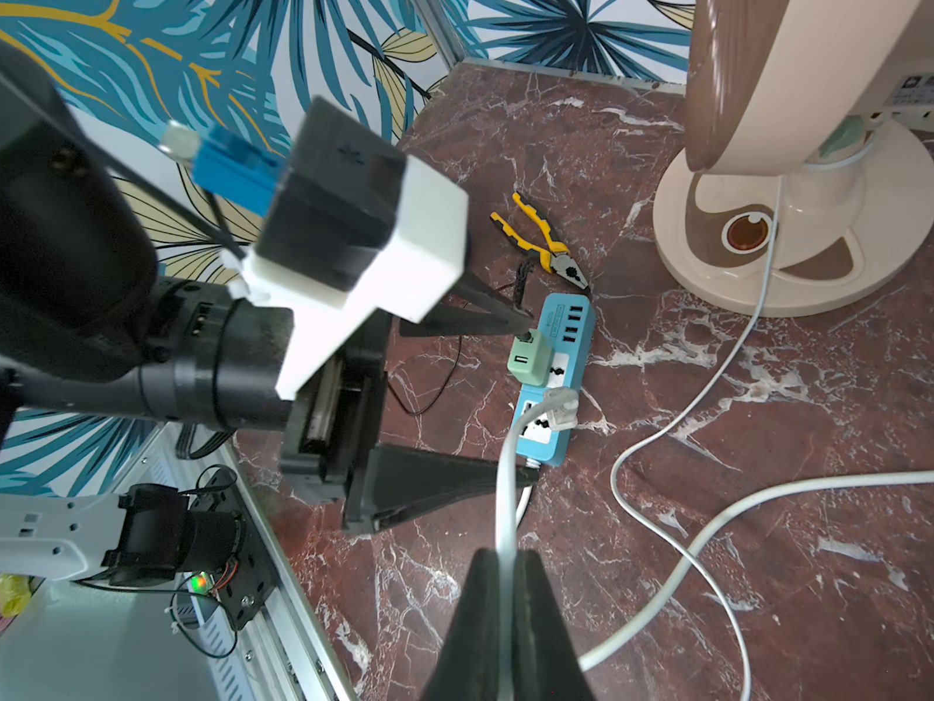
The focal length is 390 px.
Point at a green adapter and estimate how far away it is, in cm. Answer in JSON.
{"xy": [532, 354], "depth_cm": 35.0}
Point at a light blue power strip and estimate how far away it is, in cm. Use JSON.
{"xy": [567, 325], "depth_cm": 39.8}
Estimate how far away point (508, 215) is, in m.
0.526
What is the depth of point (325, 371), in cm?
15.9
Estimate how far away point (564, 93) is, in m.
0.570
